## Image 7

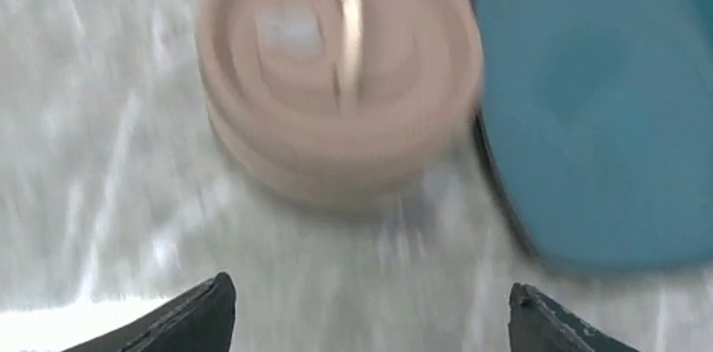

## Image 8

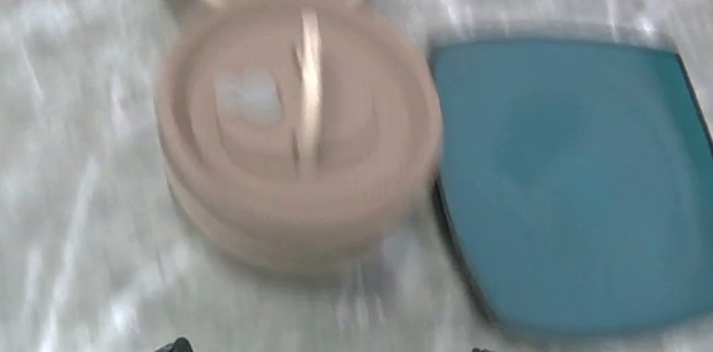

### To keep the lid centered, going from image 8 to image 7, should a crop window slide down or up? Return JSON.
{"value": "up"}

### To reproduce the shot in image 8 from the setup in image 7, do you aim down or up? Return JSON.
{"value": "up"}

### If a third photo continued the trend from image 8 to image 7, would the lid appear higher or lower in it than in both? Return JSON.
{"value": "higher"}

